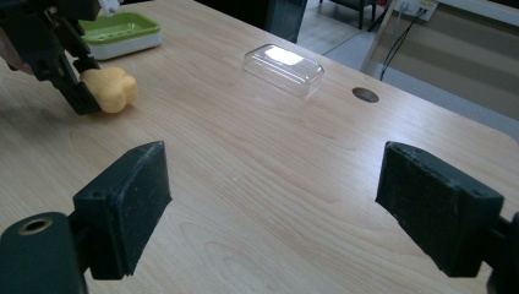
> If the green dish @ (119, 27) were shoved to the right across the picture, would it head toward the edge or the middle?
the middle
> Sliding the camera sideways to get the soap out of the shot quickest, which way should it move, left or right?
right
